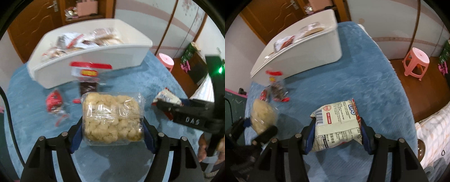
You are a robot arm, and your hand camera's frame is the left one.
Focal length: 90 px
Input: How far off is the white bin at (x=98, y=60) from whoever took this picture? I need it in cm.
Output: 17 centimeters
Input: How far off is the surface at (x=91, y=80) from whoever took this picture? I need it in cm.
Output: 16 centimeters
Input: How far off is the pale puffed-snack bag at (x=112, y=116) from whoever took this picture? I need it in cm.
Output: 10 centimeters
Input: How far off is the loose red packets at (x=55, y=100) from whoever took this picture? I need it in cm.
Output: 15 centimeters
